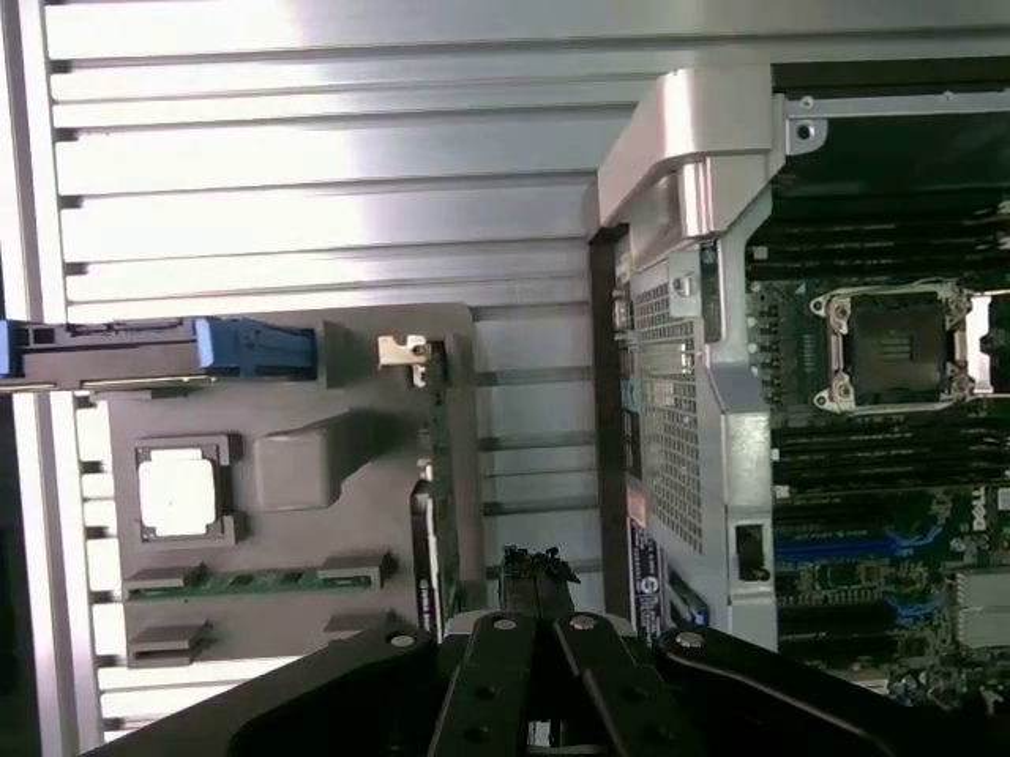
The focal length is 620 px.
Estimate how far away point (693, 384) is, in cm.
24.3
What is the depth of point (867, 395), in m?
0.37
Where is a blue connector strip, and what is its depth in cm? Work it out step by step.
Pixel: (243, 346)
Edge pixels: (254, 376), (256, 321)
Span in the image = √((256 - 254)² + (376 - 321)²) = 55 px
True span ≈ 2.3 cm
Distance from the camera = focal length × true span / span in the image = 620 × 2.3 / 55 = 25.9 cm
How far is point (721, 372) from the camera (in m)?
0.23
